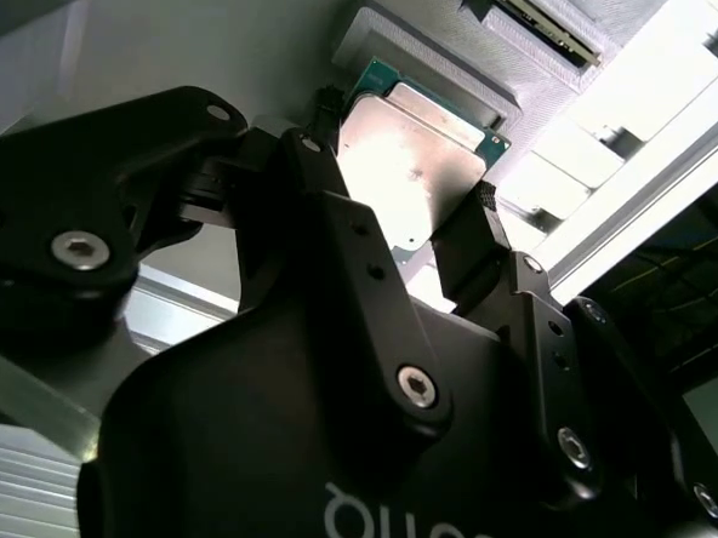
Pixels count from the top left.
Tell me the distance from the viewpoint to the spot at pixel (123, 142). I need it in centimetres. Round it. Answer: Depth: 8 centimetres.
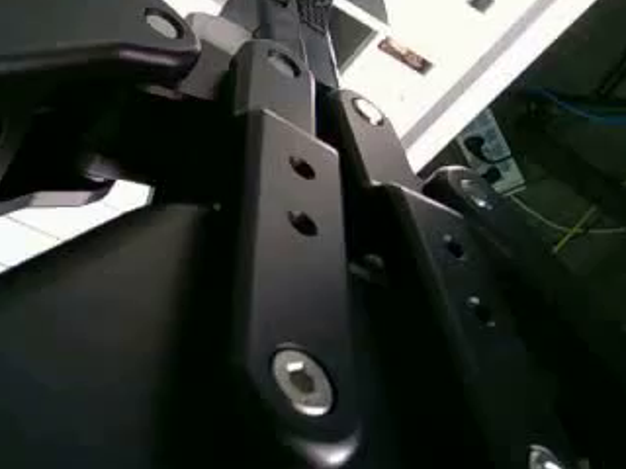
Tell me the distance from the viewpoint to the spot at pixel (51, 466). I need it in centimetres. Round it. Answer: Depth: 6 centimetres.
